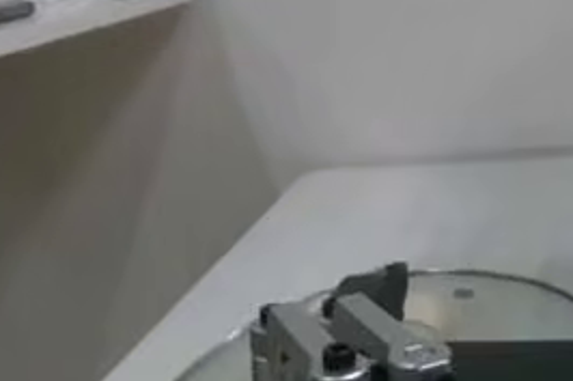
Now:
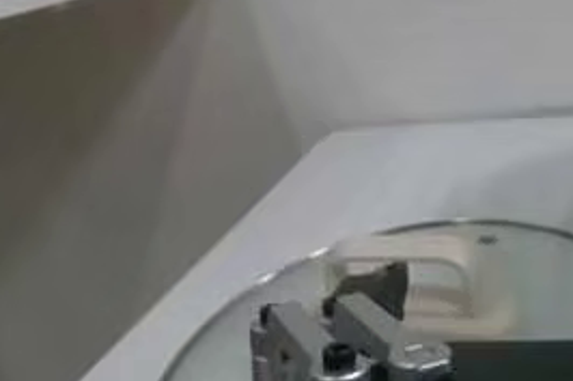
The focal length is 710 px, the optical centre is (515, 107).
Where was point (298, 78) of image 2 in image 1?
[274, 118]
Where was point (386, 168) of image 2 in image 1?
[363, 213]
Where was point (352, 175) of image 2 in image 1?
[327, 219]
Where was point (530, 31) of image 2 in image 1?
[510, 72]
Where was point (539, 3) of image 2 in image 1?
[518, 44]
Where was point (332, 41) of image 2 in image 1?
[309, 81]
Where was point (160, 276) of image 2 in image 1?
[130, 319]
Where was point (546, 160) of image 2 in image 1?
[524, 204]
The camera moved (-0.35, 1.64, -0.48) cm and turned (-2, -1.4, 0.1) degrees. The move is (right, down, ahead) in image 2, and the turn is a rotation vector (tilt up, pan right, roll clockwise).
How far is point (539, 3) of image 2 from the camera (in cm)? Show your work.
Match in image 1: (518, 44)
Lens distortion: small
Corrected for the turn = (518, 44) rotated by (2, 1.4, -0.1) degrees = (535, 19)
Disparity in y = 19 − 3 = 16 px
Pixels from centre = 19 − 107 = -88 px
Depth = (focal length × move down − pixels from centre × move ahead) ÷ disparity = (710 × 1.64 − (-88) × (-0.48)) ÷ 16 = (1164.4 − 42.24) ÷ 16 = 1122.16 ÷ 16 = 70.1 cm
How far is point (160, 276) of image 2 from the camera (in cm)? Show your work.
Match in image 1: (130, 319)
Lens distortion: small
Corrected for the turn = (130, 319) rotated by (2, 1.4, -0.1) degrees = (156, 290)
Disparity in y = 290 − 276 = 14 px
Pixels from centre = 290 − 107 = 183 px
Depth = (focal length × move down − pixels from centre × move ahead) ÷ disparity = (710 × 1.64 − 183 × (-0.48)) ÷ 14 = (1164.4 − (-87.84)) ÷ 14 = 1252.24 ÷ 14 = 89.4 cm
